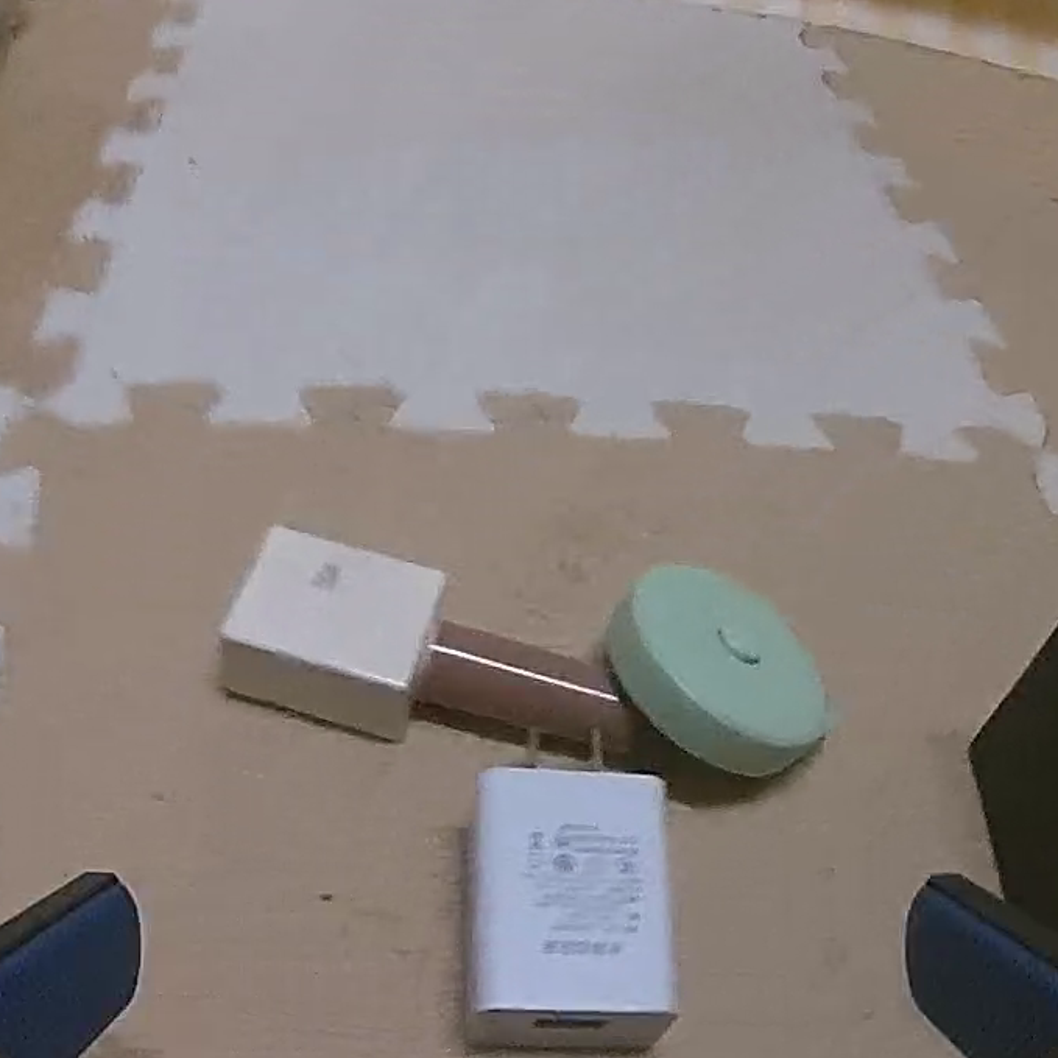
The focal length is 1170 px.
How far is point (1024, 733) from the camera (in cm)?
23.0
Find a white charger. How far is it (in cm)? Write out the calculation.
Pixel: (571, 909)
Edge pixels: (569, 1050), (575, 768)
Apparent span = √((575 - 569)² + (1050 - 768)²) = 282 px
Actual span ≈ 5.2 cm
Depth = focal length · actual span / apparent span = 1170 · 5.2 / 282 = 21.6 cm
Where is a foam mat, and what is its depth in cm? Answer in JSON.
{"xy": [368, 225], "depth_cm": 34.8}
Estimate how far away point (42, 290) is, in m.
0.313
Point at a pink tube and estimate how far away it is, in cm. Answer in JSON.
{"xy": [508, 684], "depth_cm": 23.4}
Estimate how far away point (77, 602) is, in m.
0.249
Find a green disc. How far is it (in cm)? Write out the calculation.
Pixel: (719, 669)
Edge pixels: (638, 580), (795, 766)
Apparent span = √((795 - 638)² + (766 - 580)²) = 243 px
Actual span ≈ 5.0 cm
Depth = focal length · actual span / apparent span = 1170 · 5.0 / 243 = 24.1 cm
